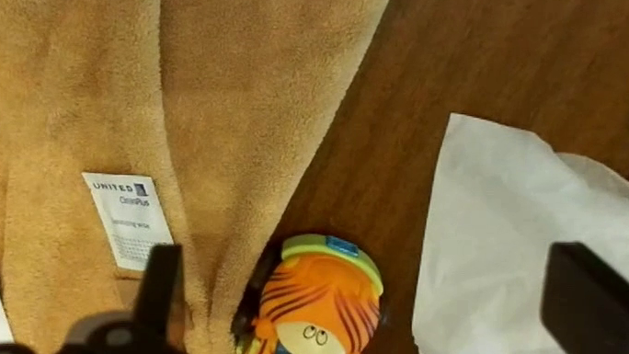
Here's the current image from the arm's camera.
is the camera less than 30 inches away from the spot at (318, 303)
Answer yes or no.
Yes.
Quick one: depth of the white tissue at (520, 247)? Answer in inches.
18.3
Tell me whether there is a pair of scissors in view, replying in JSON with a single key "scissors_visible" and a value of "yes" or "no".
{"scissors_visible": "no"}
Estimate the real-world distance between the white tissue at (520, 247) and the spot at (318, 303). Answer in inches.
5.5
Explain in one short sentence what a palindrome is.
A palindrome is a word or phrase that reads the same forwards and backwards.
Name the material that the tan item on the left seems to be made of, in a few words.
Soft, fuzzy fabric
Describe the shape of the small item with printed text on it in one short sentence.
It is a flat rectangle.
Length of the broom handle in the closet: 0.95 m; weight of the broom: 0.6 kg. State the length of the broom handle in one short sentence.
The broom handle is 0.95 m long.
